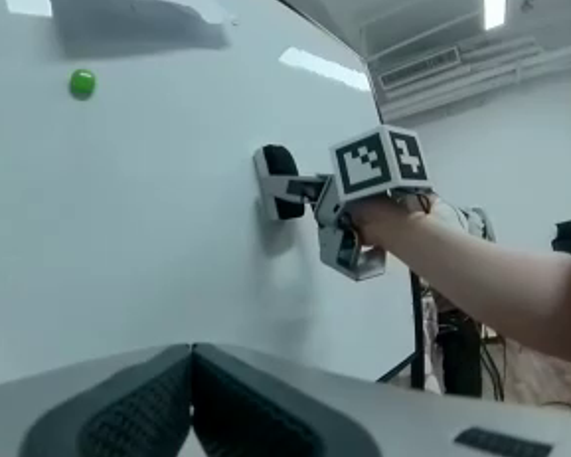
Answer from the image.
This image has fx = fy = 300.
Camera distance of the green magnet at (81,86)? A rough figure will do. Reply in plain English.
Answer:
The green magnet at (81,86) sits 10 inches from the camera.
What's the distance between the green magnet at (81,86) and the spot at (10,12)? A rough figure will do. Reply in plain English.
Answer:
Measured in 3D, the distance from the green magnet at (81,86) to the spot at (10,12) is 5 inches.
Not the pixel distance, the real one: how far is the eraser at (279,159) from the spot at (427,270)? A rough figure will do. Reply in plain English.
Answer:
The segment joining the eraser at (279,159) and the spot at (427,270) has a length of 9 inches.
Who is nearer to the camera, the eraser at (279,159) or the spot at (214,279)? Reply in plain English.
Answer:
Of the spot at (214,279) and the eraser at (279,159), the one nearer the lens is the spot at (214,279).
What's the camera depth reading for the spot at (10,12)? A rough figure will do. Reply in plain English.
Answer:
The spot at (10,12) sits 7 inches from the camera.
What is the range offset of the spot at (163,123) behind the spot at (93,121)? A rough figure will do. Reply in plain English.
Answer:
Relative to the spot at (93,121), the spot at (163,123) is further back by 3 inches.
Taking depth into account, what's the distance between the spot at (163,123) and the spot at (406,50)? A rough figure will do. Reply in plain English.
Answer:
A string stretched from the spot at (163,123) to the spot at (406,50) would measure 169 inches.
